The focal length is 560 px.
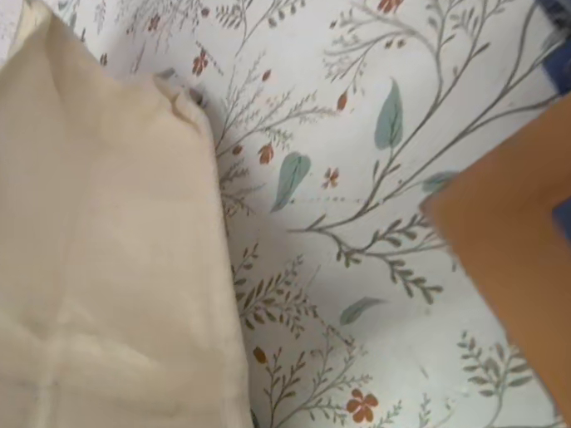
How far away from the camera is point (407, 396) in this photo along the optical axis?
0.24 metres

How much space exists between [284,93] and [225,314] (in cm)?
14.4

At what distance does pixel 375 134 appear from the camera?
0.28m

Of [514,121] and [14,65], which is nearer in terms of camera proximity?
[514,121]

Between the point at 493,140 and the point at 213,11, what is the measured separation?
222 millimetres

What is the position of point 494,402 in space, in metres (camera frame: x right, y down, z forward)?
(0.074, 0.065, 0.223)

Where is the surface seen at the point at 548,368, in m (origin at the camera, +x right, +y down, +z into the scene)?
(0.067, 0.038, 0.163)

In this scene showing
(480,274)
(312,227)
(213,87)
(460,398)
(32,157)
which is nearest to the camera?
(480,274)

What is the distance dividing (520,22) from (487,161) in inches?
4.21

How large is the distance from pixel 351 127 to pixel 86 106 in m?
0.15

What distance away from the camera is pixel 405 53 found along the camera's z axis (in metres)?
0.28

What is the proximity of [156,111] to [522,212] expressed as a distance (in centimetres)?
23.1

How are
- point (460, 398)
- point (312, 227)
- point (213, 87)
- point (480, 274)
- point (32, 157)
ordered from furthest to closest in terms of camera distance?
point (213, 87) → point (312, 227) → point (32, 157) → point (460, 398) → point (480, 274)

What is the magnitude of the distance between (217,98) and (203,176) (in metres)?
0.09

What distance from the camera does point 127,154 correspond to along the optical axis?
309mm

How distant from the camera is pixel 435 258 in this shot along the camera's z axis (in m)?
0.25

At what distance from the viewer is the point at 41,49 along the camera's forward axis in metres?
0.29

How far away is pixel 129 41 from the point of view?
45.9 cm

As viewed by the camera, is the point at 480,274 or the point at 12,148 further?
the point at 12,148

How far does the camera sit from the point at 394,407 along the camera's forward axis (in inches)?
9.68

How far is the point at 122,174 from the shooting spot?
0.29 meters

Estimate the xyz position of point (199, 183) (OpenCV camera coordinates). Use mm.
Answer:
(-48, -16, 296)

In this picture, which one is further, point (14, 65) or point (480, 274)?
point (14, 65)
